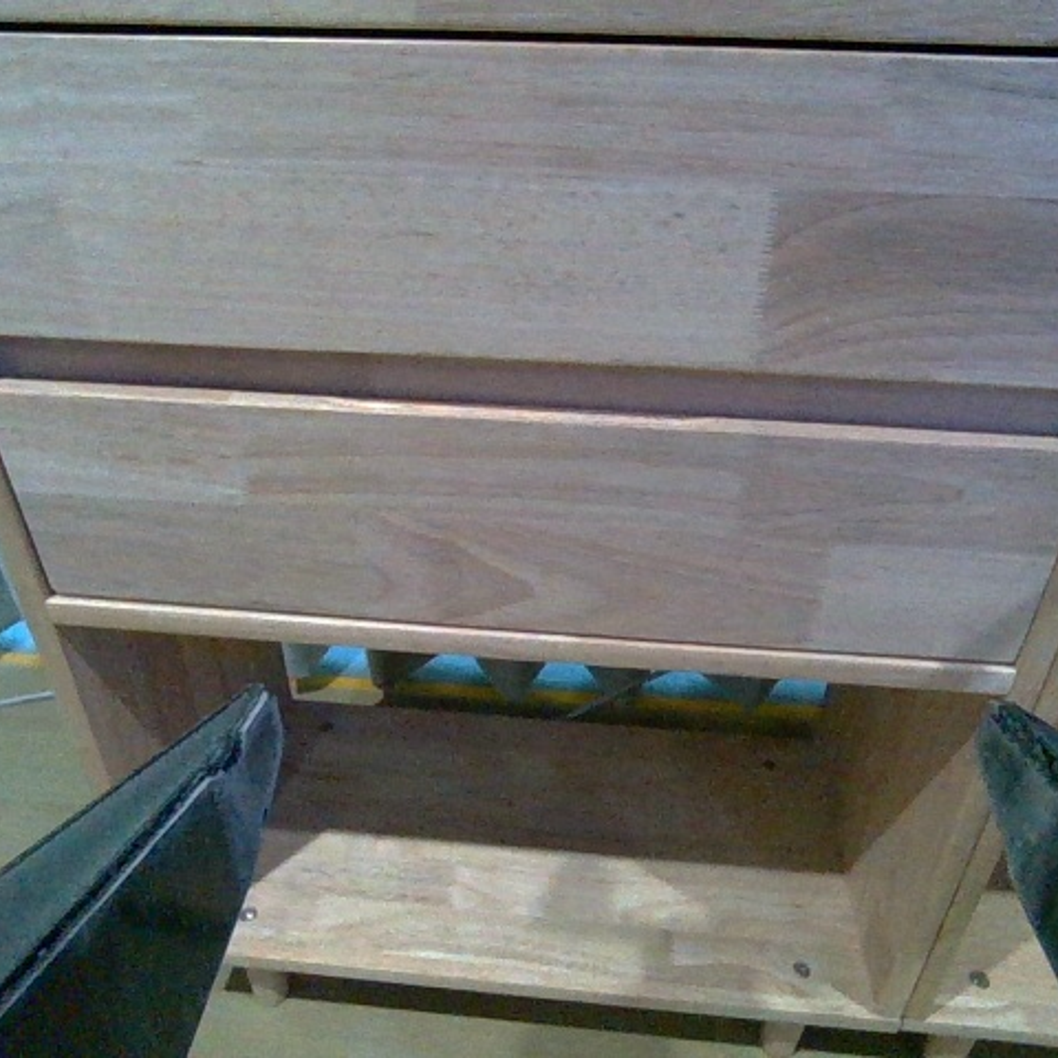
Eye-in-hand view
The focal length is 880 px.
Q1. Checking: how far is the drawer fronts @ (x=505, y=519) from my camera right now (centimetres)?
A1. It's roughly 44.7 centimetres from the lens.

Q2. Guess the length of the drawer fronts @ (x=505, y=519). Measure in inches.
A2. It's about 21.1 inches long.

